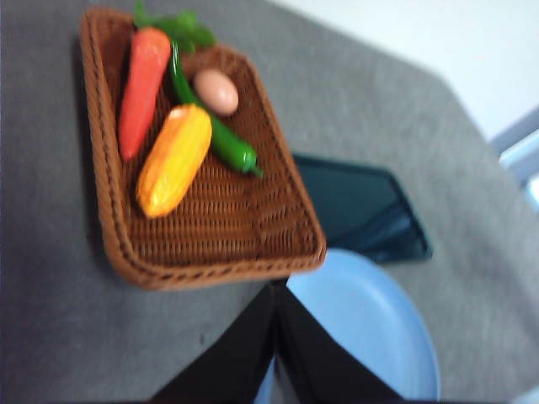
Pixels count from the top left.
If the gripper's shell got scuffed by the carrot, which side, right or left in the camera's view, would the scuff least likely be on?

Right.

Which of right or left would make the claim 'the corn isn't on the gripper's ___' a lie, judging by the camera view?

Left.

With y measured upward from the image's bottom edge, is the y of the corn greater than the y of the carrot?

No.

